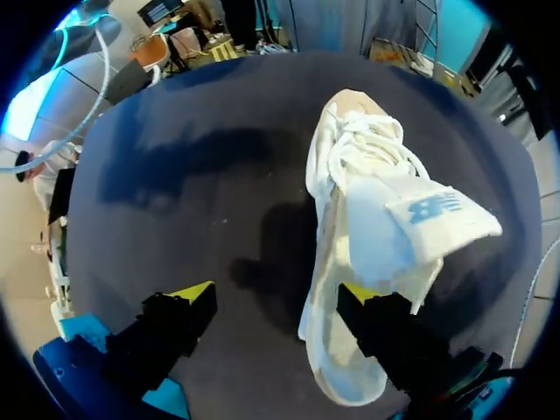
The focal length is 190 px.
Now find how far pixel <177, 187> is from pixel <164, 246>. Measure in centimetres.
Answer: 8.7 centimetres
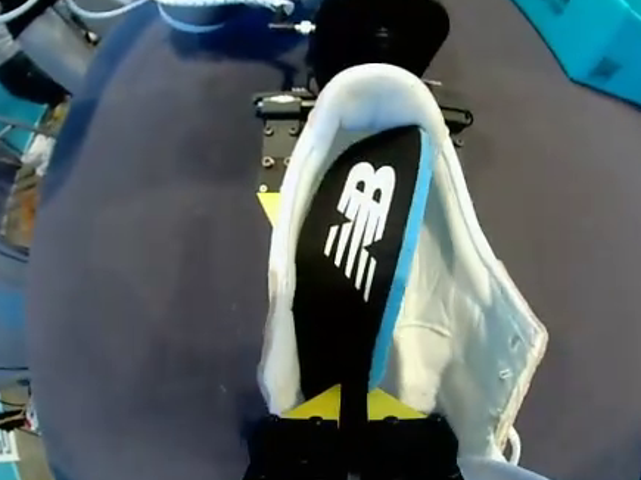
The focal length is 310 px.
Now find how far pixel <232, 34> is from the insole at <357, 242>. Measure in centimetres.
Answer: 32.0 centimetres
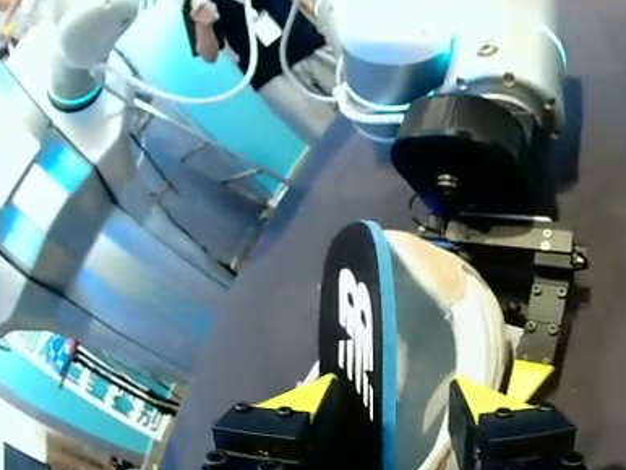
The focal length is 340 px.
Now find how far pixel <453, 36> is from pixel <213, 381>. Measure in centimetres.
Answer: 44.7 centimetres
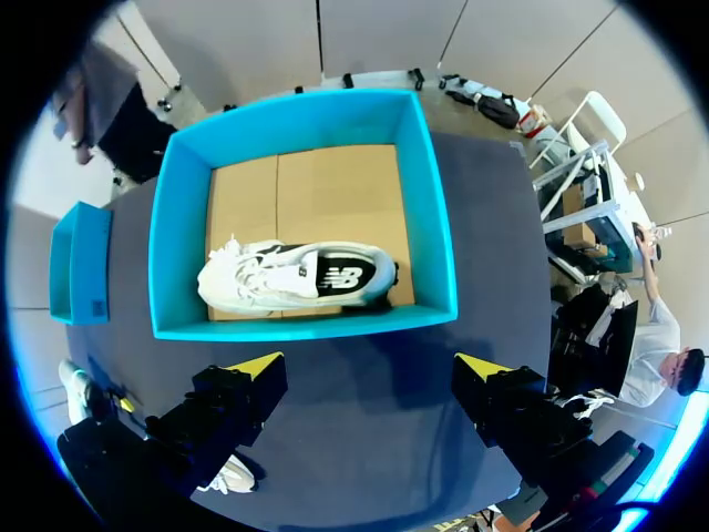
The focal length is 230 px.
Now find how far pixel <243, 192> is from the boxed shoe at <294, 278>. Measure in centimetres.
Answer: 22.6 centimetres
